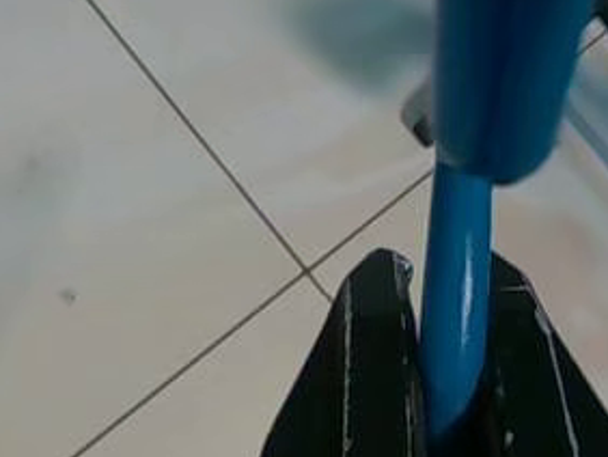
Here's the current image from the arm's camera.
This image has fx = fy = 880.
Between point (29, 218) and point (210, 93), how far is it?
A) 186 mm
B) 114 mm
A
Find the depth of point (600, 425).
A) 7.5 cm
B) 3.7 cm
A
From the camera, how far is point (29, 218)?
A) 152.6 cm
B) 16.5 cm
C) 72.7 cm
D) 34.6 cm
C
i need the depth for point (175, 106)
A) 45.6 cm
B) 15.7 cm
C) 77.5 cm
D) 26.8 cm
C
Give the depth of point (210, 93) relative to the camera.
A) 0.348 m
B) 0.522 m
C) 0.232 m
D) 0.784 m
D
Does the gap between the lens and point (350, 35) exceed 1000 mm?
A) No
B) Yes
A
